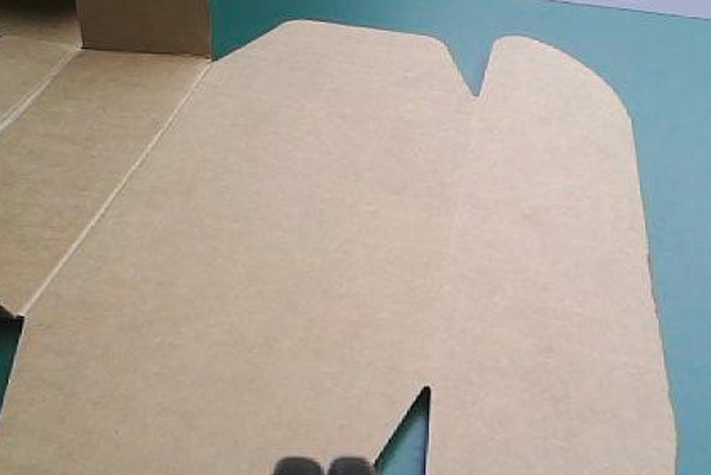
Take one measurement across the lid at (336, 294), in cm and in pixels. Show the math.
Real span: about 28.0 cm
Endpoints: (70, 259), (660, 338)
Span in the image = sqrt((660 - 70)^2 + (338 - 259)^2) = 595 px
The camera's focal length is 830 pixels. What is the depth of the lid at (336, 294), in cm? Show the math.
Distance from the camera = focal length * real span / span in the image = 830 * 28.0 / 595 = 39.1 cm
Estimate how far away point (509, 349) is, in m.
0.37
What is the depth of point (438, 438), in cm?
33.2
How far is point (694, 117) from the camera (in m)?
0.55
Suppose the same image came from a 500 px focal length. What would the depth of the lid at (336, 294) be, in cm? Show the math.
Distance from the camera = focal length * real span / span in the image = 500 * 28.0 / 595 = 23.5 cm
